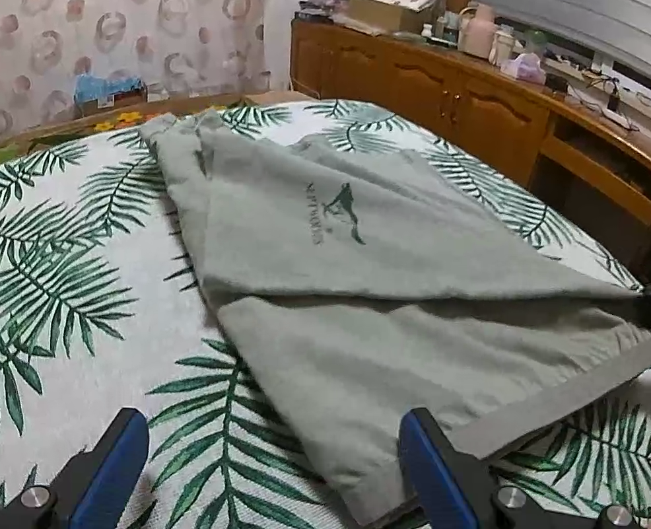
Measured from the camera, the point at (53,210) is 0.251m away.
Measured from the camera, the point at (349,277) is 0.202m away.
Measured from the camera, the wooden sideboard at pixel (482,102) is 1.392m away.
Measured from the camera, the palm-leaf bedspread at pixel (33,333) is 0.164m away.
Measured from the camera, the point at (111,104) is 1.639m away.
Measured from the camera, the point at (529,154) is 1.310m away.
